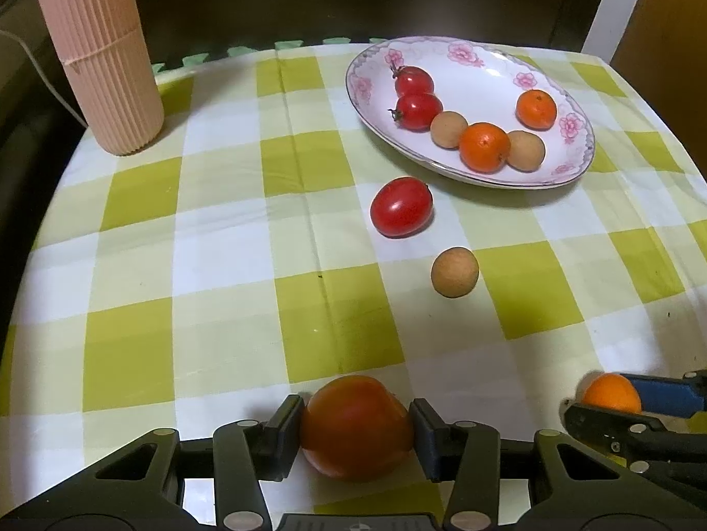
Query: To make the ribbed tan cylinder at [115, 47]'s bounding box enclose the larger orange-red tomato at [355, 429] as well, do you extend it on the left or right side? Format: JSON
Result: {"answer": "right"}
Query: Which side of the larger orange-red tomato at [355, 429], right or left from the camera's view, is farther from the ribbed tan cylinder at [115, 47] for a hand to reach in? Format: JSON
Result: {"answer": "right"}
